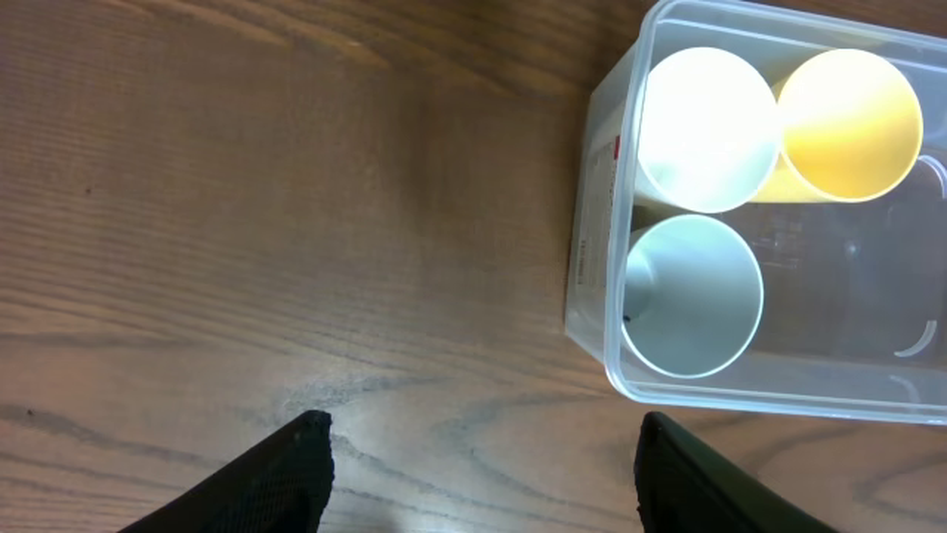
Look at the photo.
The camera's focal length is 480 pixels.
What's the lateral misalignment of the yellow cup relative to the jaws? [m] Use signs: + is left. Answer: -0.197
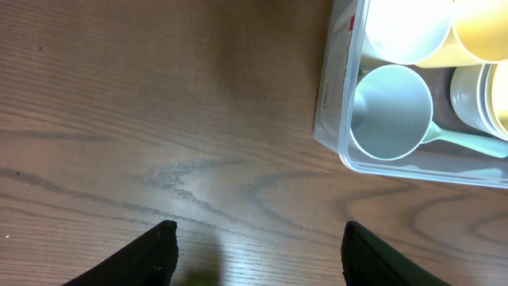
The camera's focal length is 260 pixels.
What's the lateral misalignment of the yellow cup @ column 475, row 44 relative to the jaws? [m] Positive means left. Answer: -0.194
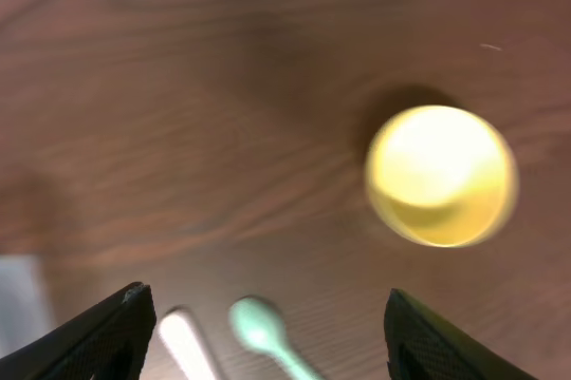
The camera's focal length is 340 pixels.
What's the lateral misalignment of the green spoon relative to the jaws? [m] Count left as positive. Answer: 0.007
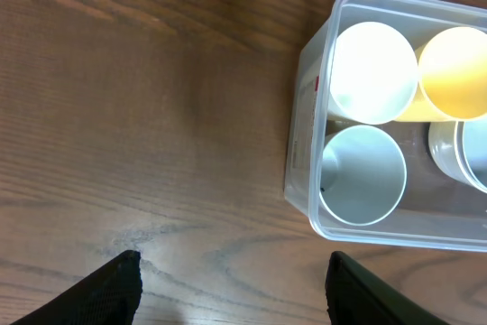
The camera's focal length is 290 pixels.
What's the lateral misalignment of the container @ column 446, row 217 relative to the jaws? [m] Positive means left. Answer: -0.252
